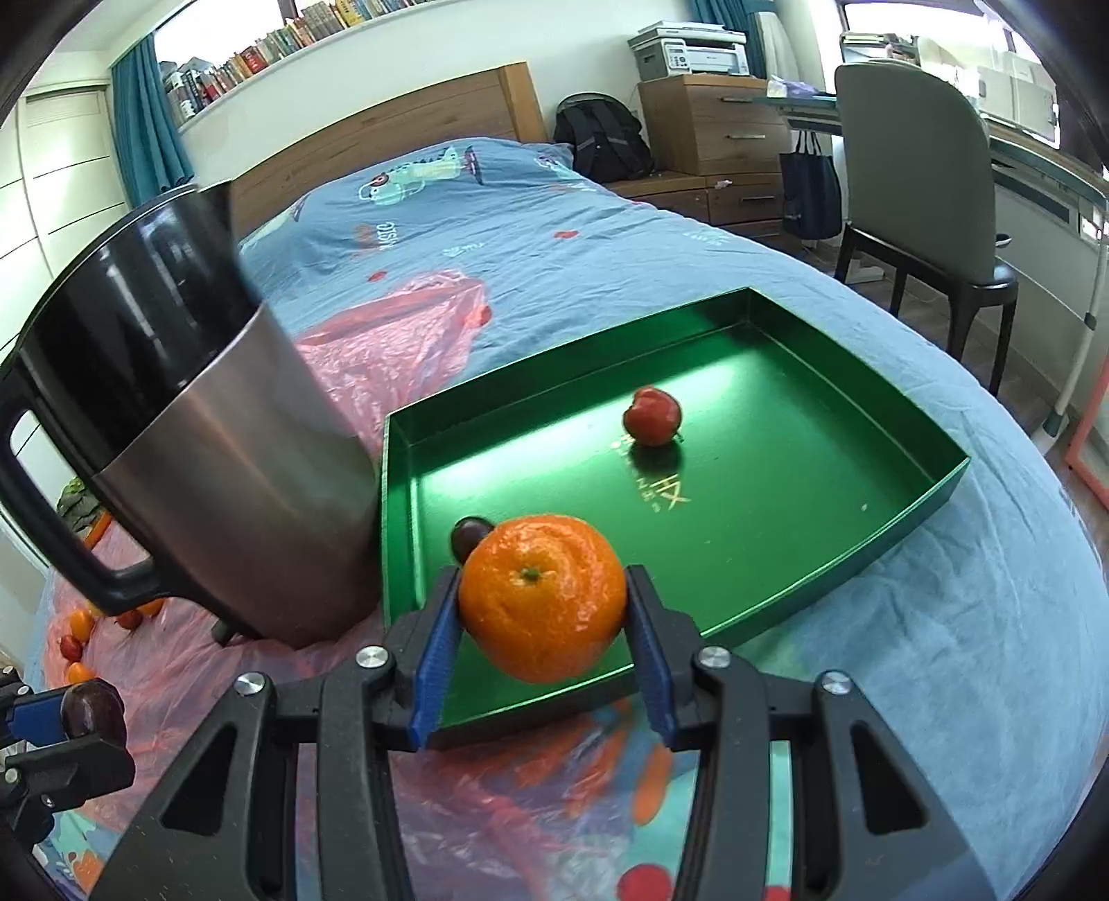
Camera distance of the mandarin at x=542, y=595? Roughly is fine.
About 4 in
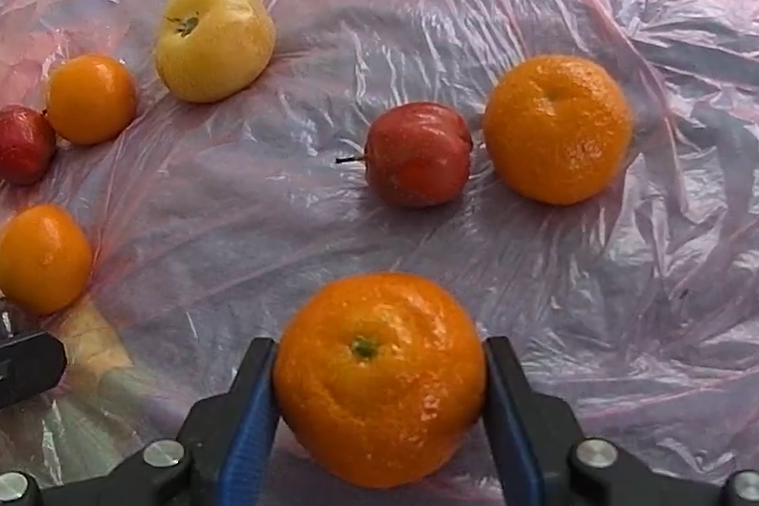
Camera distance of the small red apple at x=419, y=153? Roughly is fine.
About 6 in
